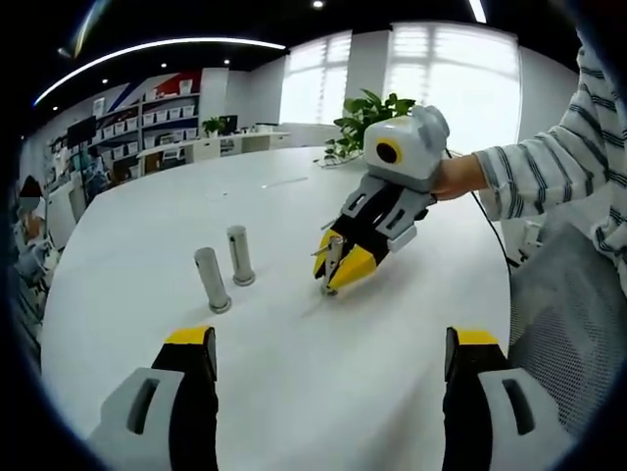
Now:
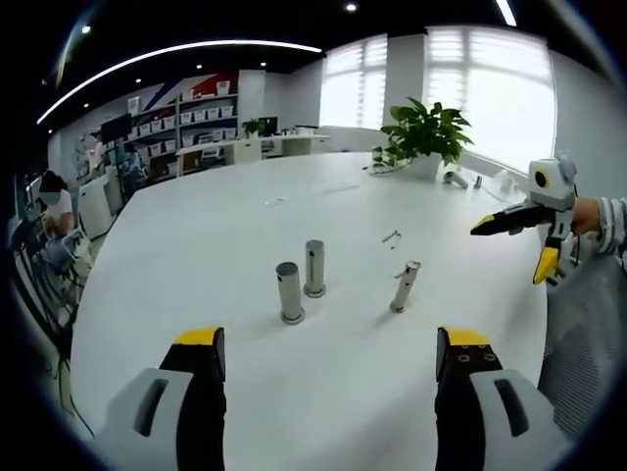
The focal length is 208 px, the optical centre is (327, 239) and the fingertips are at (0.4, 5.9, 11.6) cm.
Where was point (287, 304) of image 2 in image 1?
[211, 292]
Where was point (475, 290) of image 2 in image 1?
[422, 272]
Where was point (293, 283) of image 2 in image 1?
[212, 268]
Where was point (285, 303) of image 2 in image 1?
[209, 292]
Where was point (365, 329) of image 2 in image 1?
[293, 314]
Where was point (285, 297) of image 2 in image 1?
[208, 285]
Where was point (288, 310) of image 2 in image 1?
[214, 299]
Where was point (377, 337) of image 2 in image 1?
[309, 322]
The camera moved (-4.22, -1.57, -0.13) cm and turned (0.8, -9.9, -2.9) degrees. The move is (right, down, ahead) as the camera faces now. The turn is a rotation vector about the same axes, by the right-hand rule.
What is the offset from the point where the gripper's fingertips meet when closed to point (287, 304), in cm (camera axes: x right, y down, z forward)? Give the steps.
Same point in image 1: (211, 292)
Lens distortion: too large to triangulate
Depth ≈ 18.6 cm
Right of the camera ≈ -3.7 cm
Down from the camera ≈ 6.0 cm
Offset = (right, down, depth) − fingertips = (-3.7, 6.0, 18.6) − (0.4, 5.9, 11.6) = (-4.1, 0.1, 7.0) cm
Between the fingers? no
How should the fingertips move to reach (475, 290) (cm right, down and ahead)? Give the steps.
Same point in image 1: (422, 272)
Lens distortion: too large to triangulate
Depth ≈ 23.9 cm
Right of the camera ≈ 21.6 cm
Down from the camera ≈ 7.4 cm
Offset = (right, down, depth) − fingertips = (21.6, 7.4, 23.9) − (0.4, 5.9, 11.6) = (21.2, 1.5, 12.3) cm
Between the fingers? no
